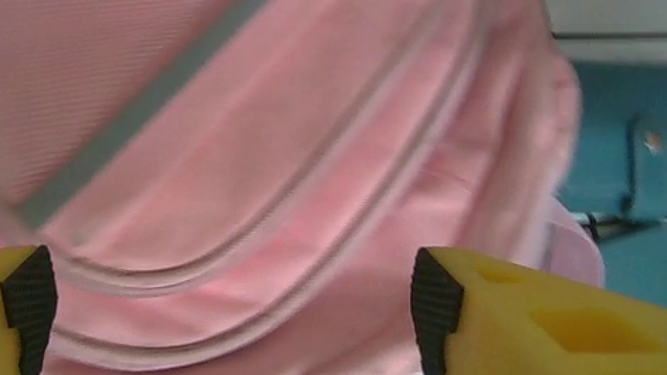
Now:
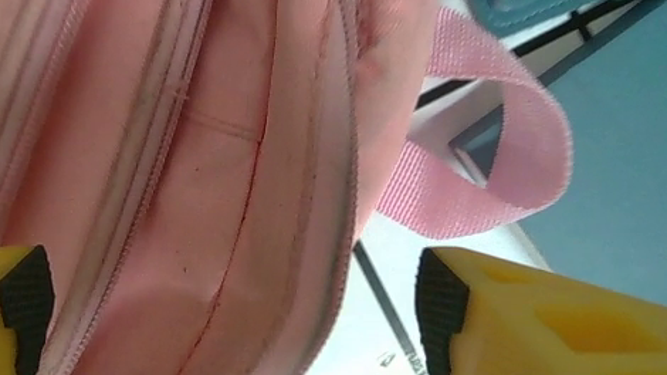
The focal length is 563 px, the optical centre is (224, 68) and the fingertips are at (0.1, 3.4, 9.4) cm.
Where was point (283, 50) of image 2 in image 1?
[516, 147]
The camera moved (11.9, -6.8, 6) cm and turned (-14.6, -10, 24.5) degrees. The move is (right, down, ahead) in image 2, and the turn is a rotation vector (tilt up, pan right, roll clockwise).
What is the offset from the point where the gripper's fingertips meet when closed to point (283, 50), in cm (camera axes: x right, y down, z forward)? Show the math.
Match in image 1: (516, 147)
Lens distortion: small
With the camera's turn undone = (516, 147) rotated by (14.6, 10, -24.5) degrees = (638, -163)
Shift in x = 638 - 283 = 355 px
Pixels from centre = 638 - 224 = 414 px
Depth = (focal length * move right - pixels from centre * move ahead) / shift = (563 * 11.9 - 414 * 6) / 355 = (6699.7 - 2484) / 355 = 4215.7 / 355 = 11.9 cm
Right of the camera = (x - centre x) * depth / focal length = (283 - 224) * 11.9 / 563 = 1.2 cm
Down from the camera = (y - centre y) * depth / focal length = (50 - 68) * 11.9 / 563 = -0.4 cm
From the fingertips = (right, down, depth) - fingertips = (1.2, -0.4, 11.9) - (0.1, 3.4, 9.4) = (1.1, -3.8, 2.5) cm
Is that point where the fingertips would close? no
